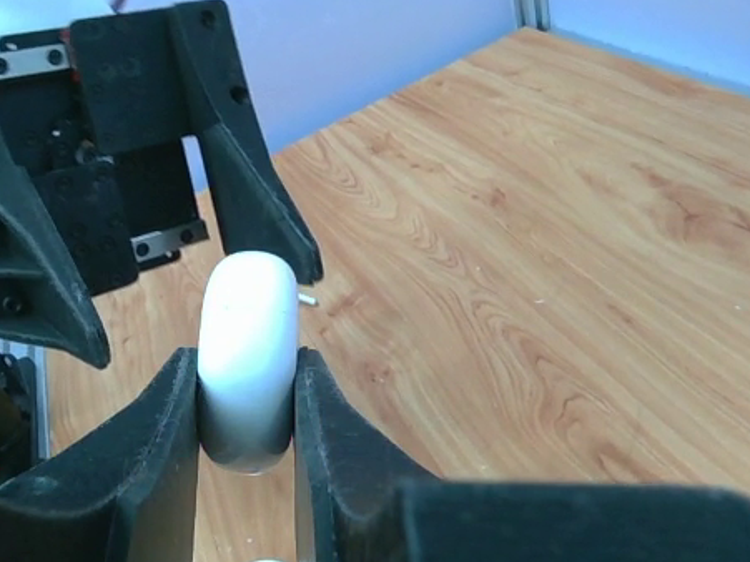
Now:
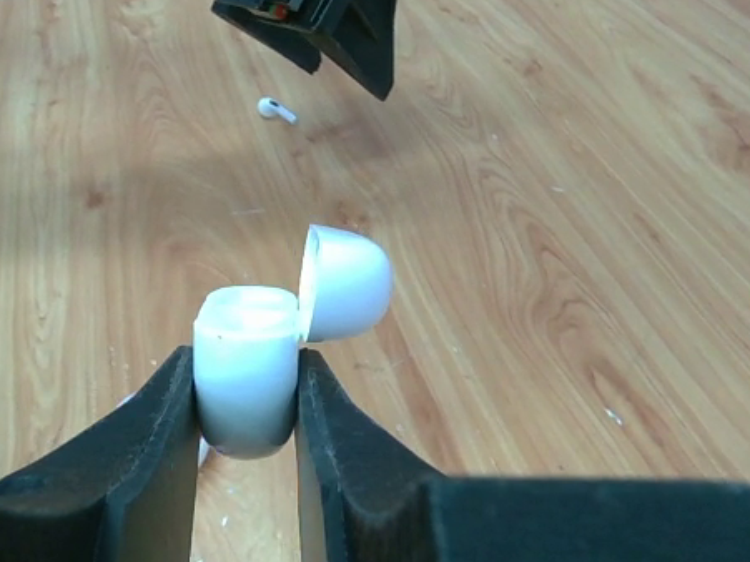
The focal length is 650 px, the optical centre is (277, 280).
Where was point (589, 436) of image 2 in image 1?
hidden
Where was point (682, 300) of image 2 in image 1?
[663, 371]
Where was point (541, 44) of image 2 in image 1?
[499, 173]
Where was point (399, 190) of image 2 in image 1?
[410, 339]
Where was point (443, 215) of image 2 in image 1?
[450, 351]
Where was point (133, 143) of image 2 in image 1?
hidden
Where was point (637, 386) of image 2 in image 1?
[640, 460]
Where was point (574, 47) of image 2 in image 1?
[527, 167]
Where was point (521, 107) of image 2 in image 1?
[494, 235]
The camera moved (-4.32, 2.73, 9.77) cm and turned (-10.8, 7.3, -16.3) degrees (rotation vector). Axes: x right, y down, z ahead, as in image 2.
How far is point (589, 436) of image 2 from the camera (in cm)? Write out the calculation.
In image 1: hidden, so can't triangulate
Estimated depth ≈ 30.3 cm
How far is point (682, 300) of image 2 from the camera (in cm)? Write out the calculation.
In image 1: (663, 371)
Lens distortion: small
With the camera's turn undone = (663, 371) rotated by (10.8, -7.3, 16.3) degrees = (532, 333)
Parallax in x = 532 - 682 = -150 px
Pixels from centre = 532 - 277 = 255 px
Depth = (focal length · move right - pixels from centre · move ahead) / parallax = (650 · (-4.32) - 255 · 9.77) / (-150) = (-2808 - 2491.35) / (-150) = -5299.35 / (-150) = 35.3 cm
